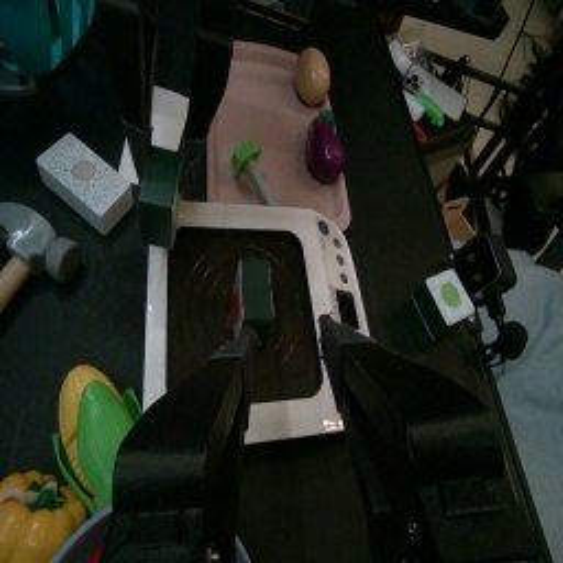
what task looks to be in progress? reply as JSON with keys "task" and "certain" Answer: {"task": "picking up or placing a dark green block on the toy cooktop", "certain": false}
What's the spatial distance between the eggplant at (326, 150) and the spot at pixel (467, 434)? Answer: Approximately 0.314 metres
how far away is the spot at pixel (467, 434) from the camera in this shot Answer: Approximately 0.060 metres
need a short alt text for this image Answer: Black robot gripper over a toy cooktop, surrounded by play food on a dark table.
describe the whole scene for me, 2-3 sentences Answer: A black tabletop holds a white-framed toy cooktop with a dark green block on it, and black gripper fingers reach in from the bottom. Around it are a pink tray with an egg, an eggplant and a green-topped item, plus a hammer, toy corn, a yellow pepper and some speckled white blocks. A cluttered floor area and light blue fabric show at the right edge.
